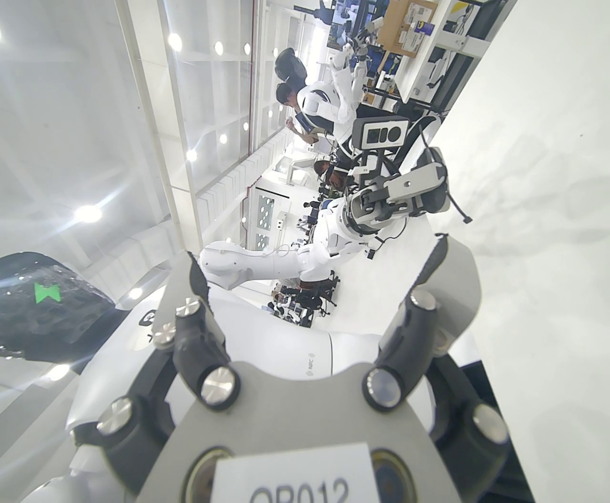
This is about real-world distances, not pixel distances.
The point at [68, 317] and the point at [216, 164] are 4.44 m apart.
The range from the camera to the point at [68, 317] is 0.38 m.
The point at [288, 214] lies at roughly 5.09 m from the camera.
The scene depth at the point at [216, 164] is 4.21 m.
